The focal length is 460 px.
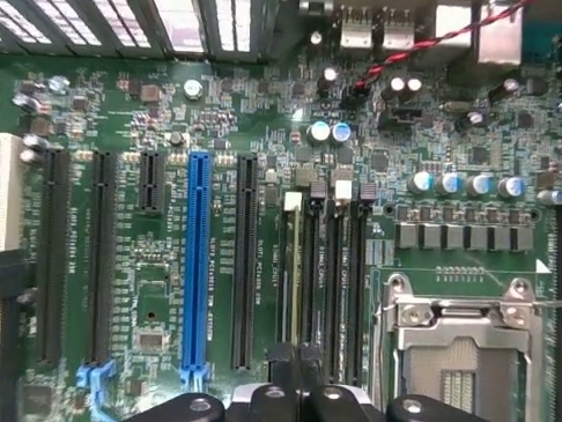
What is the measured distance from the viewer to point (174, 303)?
196 millimetres

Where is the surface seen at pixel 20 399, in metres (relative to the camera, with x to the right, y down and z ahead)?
(-0.112, 0.081, 0.190)

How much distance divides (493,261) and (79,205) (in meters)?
0.185

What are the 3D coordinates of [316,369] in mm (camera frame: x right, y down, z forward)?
(10, 45, 129)

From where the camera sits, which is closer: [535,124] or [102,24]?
[102,24]

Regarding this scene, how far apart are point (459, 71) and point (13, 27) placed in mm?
181

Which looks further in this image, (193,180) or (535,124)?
(535,124)

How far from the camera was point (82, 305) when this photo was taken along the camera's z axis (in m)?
0.194

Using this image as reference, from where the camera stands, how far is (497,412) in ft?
0.667

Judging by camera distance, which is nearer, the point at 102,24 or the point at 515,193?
the point at 102,24

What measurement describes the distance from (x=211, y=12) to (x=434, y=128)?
112 mm

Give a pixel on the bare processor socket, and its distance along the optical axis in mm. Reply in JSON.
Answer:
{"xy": [461, 352], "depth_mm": 202}

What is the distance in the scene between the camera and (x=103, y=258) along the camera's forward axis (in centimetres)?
19.1

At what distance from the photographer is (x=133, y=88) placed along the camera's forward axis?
196mm

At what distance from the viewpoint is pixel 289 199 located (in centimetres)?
18.1

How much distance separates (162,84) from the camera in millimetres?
198

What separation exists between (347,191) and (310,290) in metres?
0.047

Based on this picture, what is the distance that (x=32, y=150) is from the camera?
18.4cm

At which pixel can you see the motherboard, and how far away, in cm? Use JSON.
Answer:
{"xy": [160, 130], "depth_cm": 19.8}
